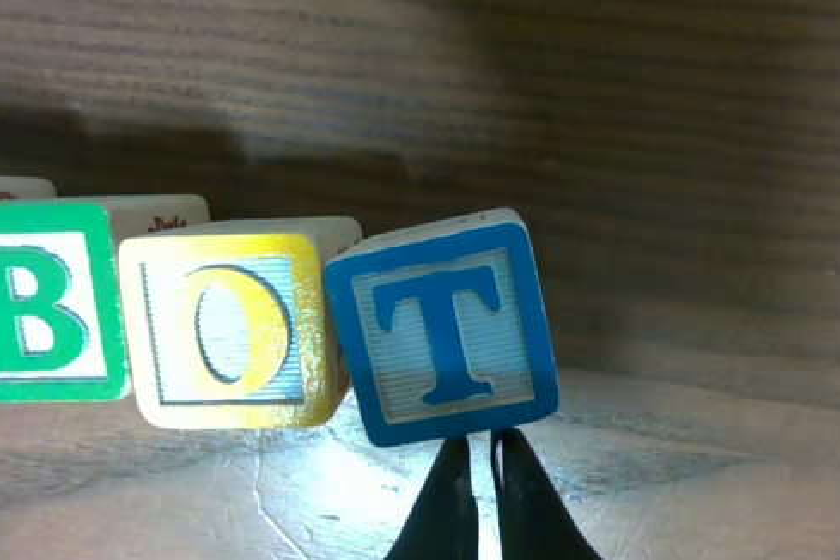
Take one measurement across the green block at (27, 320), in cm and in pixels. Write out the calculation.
Real size: about 3.0 cm
Edge pixels: (23, 202), (30, 400)
Apparent size = sqrt((30 - 23)^2 + (400 - 202)^2) = 198 px
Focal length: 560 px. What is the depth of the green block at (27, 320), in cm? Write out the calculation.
Depth = focal length * real size / apparent size = 560 * 3.0 / 198 = 8.5 cm
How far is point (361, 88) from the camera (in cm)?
10.3
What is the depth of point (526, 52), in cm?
10.2
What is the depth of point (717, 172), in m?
0.104
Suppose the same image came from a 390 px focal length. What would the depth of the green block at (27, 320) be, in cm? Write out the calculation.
Depth = focal length * real size / apparent size = 390 * 3.0 / 198 = 5.9 cm
